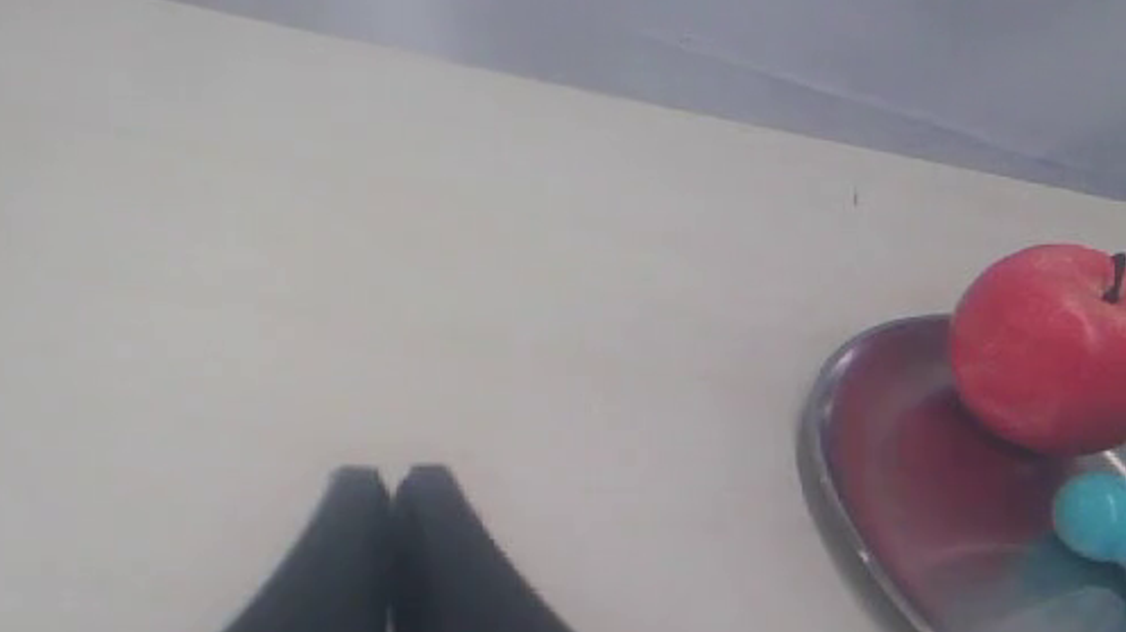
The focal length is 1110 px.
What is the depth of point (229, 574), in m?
0.327
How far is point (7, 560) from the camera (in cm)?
32.0
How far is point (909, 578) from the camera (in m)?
0.361
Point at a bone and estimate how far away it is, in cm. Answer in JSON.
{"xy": [1097, 513], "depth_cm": 38.2}
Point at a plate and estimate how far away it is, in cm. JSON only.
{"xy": [889, 513], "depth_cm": 38.7}
